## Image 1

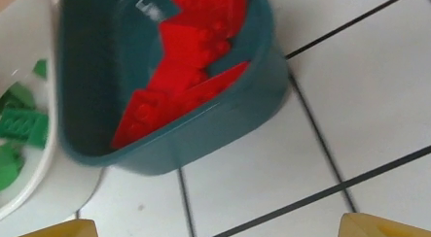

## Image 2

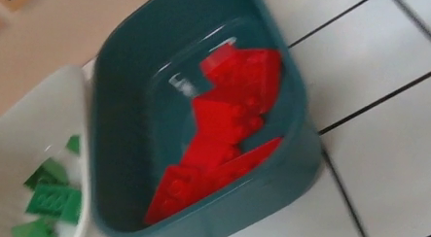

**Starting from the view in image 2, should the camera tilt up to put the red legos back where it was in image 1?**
No

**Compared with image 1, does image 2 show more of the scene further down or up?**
Up

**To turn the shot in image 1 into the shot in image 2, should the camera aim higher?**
Yes

